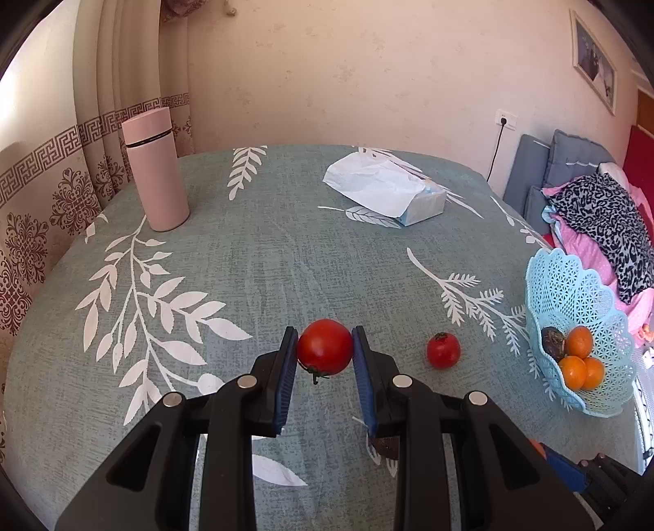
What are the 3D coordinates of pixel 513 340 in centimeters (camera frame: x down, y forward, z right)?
(7.2, 19.5, 19.1)

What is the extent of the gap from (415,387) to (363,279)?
0.18 m

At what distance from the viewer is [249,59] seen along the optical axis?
2.216ft

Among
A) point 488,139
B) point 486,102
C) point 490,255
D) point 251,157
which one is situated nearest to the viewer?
point 490,255

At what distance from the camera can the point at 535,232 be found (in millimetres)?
346

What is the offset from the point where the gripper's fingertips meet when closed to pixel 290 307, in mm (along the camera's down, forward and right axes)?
(-2, 88, -29)

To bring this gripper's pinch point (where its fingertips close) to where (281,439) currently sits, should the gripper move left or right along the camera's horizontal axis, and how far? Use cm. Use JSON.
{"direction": "left", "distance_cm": 2.8}

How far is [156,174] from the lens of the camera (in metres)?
0.24

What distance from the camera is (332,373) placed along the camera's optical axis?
0.388ft

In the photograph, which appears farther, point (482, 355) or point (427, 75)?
point (427, 75)

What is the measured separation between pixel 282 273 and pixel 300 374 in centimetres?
10.5

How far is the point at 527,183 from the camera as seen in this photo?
1050 mm

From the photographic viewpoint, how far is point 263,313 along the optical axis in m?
0.21

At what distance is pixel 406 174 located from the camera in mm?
294

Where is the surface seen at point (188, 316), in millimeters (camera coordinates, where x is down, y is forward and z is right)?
(42, 200, -122)

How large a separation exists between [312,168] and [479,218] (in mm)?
295

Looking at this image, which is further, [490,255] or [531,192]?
[531,192]

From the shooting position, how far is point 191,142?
808 millimetres

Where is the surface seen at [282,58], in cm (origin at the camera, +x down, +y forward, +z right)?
(-80.5, 69.9, -15.9)

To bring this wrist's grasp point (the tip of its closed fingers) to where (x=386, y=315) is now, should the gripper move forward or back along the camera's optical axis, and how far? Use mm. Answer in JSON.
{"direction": "forward", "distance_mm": 87}

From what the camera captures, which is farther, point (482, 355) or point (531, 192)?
point (531, 192)

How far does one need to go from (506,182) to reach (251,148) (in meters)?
1.51

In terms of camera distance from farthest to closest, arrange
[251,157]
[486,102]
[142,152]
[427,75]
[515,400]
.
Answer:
[486,102] > [427,75] > [251,157] > [142,152] > [515,400]

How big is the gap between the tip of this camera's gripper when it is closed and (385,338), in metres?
0.09

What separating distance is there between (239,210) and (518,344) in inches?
14.63

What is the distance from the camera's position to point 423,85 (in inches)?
32.31

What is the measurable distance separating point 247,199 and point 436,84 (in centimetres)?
106.5
